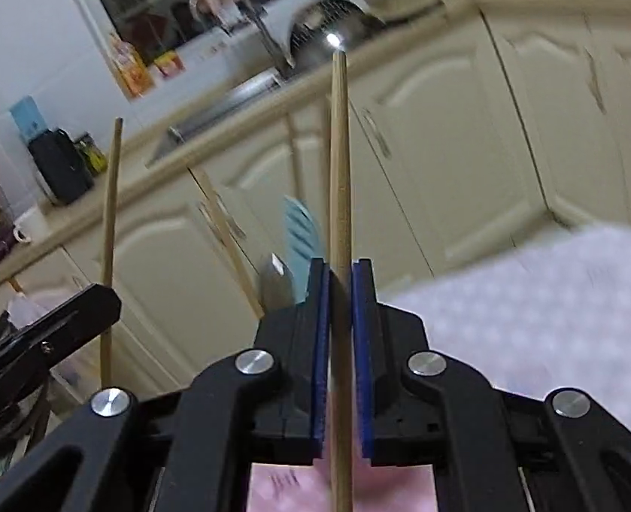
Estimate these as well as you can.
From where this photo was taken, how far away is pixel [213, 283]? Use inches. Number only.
49.9
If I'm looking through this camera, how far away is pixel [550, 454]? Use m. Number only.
0.065
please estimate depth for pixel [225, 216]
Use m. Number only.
1.177
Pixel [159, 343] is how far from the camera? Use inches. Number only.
52.3
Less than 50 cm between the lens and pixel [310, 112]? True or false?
False.
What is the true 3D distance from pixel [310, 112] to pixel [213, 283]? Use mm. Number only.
534
